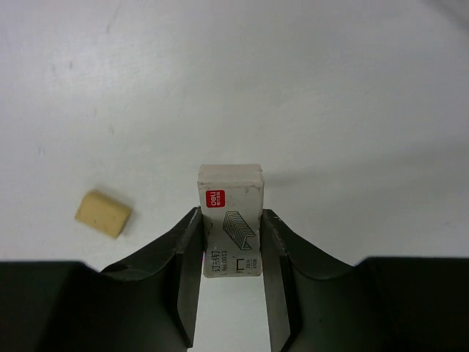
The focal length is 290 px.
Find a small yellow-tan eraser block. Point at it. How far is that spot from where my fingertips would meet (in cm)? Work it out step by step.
Where the fingertips would meet: at (232, 215), depth ≈ 14.9 cm
Small yellow-tan eraser block: at (100, 212), depth ≈ 19.4 cm
Forward = object depth - fingertip depth = 19.4 - 14.9 = 4.5 cm
Right of the fingertips ≈ -8.9 cm
Down from the fingertips ≈ 0.5 cm
Total distance = sqrt(forward^2 + right^2 + down^2) = sqrt(4.5^2 + (-8.9)^2 + 0.5^2) = 10.0 cm
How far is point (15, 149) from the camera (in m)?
0.197
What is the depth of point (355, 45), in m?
0.189
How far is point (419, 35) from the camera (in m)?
0.188
